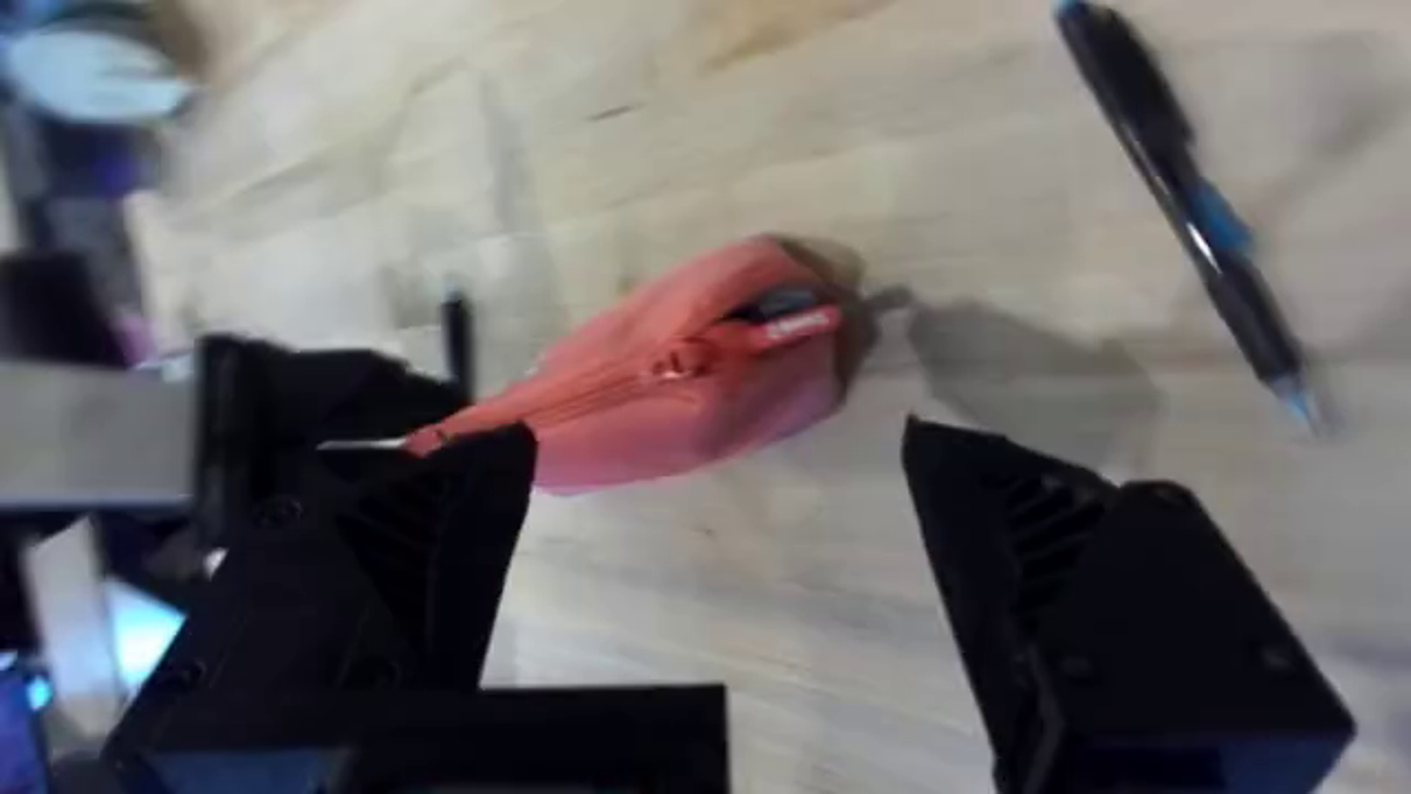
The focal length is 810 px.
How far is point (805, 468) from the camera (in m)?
0.359
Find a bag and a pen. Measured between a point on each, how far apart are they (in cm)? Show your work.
Bag: at (693, 373), depth ≈ 27.8 cm
Pen: at (1118, 69), depth ≈ 24.2 cm
Offset across the image ≈ 15.8 cm
Depth offset = 27.8 − 24.2 = 3.6 cm
Distance = √(offset across the image² + depth offset²) = √(15.8² + 3.6²) = 16.2 cm
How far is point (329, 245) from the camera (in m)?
0.612
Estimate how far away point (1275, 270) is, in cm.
23.4
